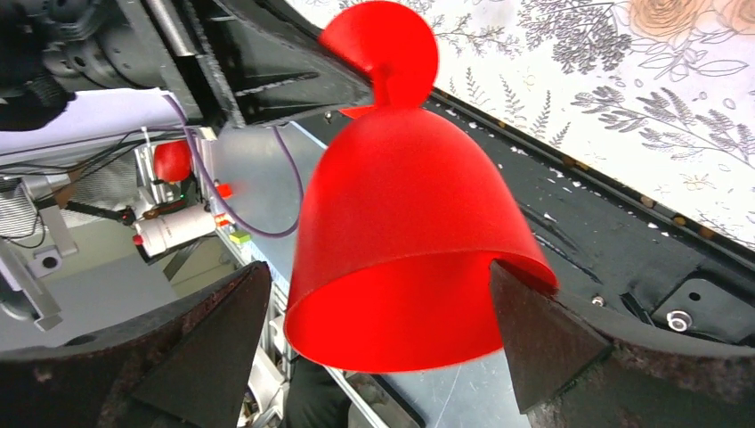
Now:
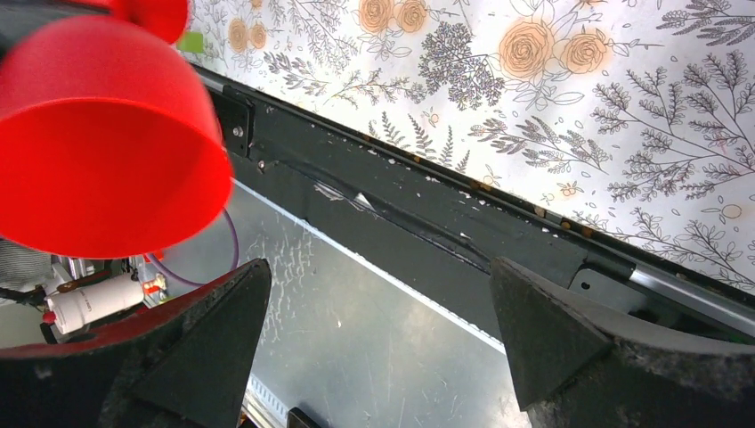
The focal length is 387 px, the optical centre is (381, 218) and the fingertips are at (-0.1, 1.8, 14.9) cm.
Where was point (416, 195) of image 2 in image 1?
[497, 166]
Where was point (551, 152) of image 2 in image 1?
[680, 135]
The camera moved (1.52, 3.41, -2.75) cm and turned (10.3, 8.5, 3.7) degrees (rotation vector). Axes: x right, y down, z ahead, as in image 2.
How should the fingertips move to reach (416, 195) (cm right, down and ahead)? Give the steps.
In image 1: (497, 166)
Lens distortion: small
Corrected for the turn = (497, 166) rotated by (-10.3, -8.5, -3.7) degrees = (435, 231)
Shift in y = 231 - 195 = 36 px
Pixels from centre = 231 - 218 = 13 px
Depth = (focal length * move down - pixels from centre * move ahead) / shift = (387 * 3.41 - 13 * (-2.75)) / 36 = (1319.67 - (-35.75)) / 36 = 1355.42 / 36 = 37.7 cm
Right of the camera = (x - centre x) * depth / focal length = (416 - 381) * 37.7 / 387 = 3.4 cm
Down from the camera = (y - centre y) * depth / focal length = (195 - 218) * 37.7 / 387 = -2.2 cm
From the fingertips = (right, down, depth) - fingertips = (3.4, -2.2, 37.7) - (-0.1, 1.8, 14.9) = (3.5, -4.0, 22.8) cm
Is that point where the fingertips would close? no
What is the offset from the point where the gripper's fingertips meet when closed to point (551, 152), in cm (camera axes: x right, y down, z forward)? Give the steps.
In image 1: (680, 135)
Lens distortion: small
Corrected for the turn = (680, 135) rotated by (-10.3, -8.5, -3.7) degrees = (588, 195)
Shift in y = 195 - 152 = 43 px
Pixels from centre = 195 - 218 = -23 px
Depth = (focal length * move down - pixels from centre * move ahead) / shift = (387 * 3.41 - (-23) * (-2.75)) / 43 = (1319.67 - 63.25) / 43 = 1256.42 / 43 = 29.2 cm
Right of the camera ≈ 13.0 cm
Down from the camera ≈ -5.1 cm
From the fingertips = (right, down, depth) - fingertips = (13.0, -5.1, 29.2) - (-0.1, 1.8, 14.9) = (13.1, -6.9, 14.3) cm
Is that point where the fingertips would close? no
